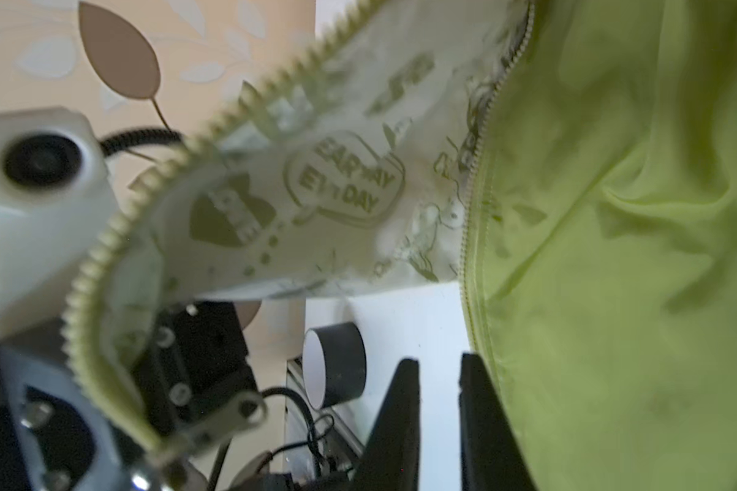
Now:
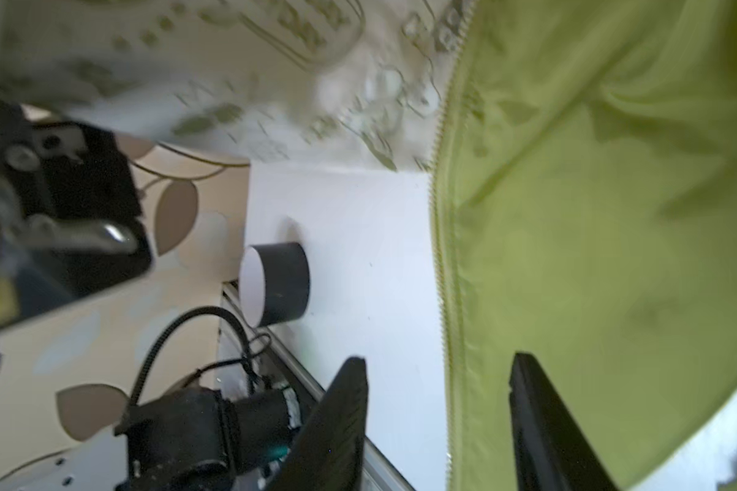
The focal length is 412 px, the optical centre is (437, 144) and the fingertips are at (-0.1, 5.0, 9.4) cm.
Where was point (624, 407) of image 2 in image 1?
out of view
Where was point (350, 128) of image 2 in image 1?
[400, 259]
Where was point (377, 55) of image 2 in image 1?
[419, 198]
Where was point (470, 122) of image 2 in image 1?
[491, 225]
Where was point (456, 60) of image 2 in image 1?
[474, 174]
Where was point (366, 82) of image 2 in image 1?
[412, 223]
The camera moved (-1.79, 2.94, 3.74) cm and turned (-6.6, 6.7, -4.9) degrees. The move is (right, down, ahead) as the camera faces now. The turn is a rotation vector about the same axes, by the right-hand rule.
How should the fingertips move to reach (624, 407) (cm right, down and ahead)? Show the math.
In image 1: out of view, so can't triangulate
Depth ~ 18.0 cm
Right of the camera ~ 8.2 cm
Down from the camera ~ 10.8 cm
Offset = (right, down, depth) - fingertips = (8.2, 10.8, 18.0) - (-0.1, 5.0, 9.4) = (8.3, 5.8, 8.6) cm
Would the fingertips close on that exact spot? no
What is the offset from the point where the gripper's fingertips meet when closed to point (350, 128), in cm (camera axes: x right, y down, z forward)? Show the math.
In image 1: (400, 259)
Lens distortion: small, but non-square pixels can throw off triangulation
Depth ~ 19.4 cm
Right of the camera = (x - centre x) * depth / focal length = (350 - 437) * 19.4 / 412 = -4.1 cm
Down from the camera = (y - centre y) * depth / focal length = (128 - 144) * 19.4 / 412 = -0.8 cm
Offset = (right, down, depth) - fingertips = (-4.1, -0.8, 19.4) - (-0.1, 5.0, 9.4) = (-4.0, -5.8, 10.0) cm
Would the fingertips close on that exact spot? no
